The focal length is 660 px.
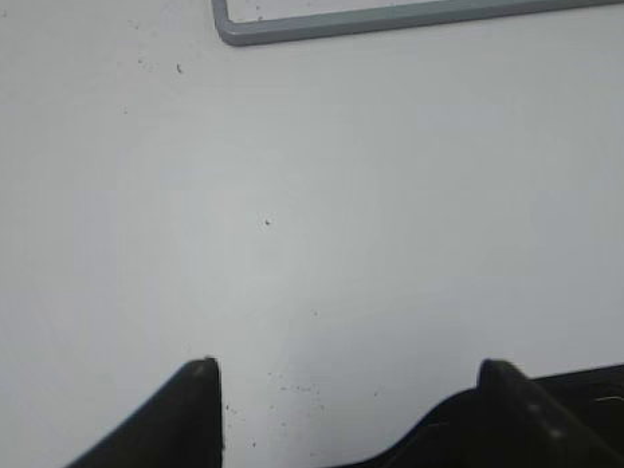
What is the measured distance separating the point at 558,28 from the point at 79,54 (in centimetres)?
25.5

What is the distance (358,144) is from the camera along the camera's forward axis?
1.120ft

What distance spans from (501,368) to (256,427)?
0.222m

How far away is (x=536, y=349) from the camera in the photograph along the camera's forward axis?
0.321 meters

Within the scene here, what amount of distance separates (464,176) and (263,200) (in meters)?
0.104

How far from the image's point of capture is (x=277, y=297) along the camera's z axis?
0.327 metres

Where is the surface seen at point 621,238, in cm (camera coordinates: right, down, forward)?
(15.7, 0.2, 33.0)

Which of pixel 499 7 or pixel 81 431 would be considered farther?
pixel 499 7

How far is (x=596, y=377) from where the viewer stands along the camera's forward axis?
333mm

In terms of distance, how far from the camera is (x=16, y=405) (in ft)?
1.050

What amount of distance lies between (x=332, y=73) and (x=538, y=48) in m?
0.111

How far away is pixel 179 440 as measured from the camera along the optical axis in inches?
3.67

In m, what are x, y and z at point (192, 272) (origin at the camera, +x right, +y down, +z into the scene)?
(-0.059, 0.019, 0.330)

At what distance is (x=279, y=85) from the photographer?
0.348 meters

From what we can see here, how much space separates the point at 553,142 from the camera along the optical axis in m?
0.340

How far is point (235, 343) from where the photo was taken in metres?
0.323

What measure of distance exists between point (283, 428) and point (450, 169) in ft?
0.504

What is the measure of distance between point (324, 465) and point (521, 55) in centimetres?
23.4

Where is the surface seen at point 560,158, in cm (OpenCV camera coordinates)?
(12.9, -3.9, 33.8)

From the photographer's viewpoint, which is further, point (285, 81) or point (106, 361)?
point (285, 81)

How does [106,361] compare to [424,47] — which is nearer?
[106,361]
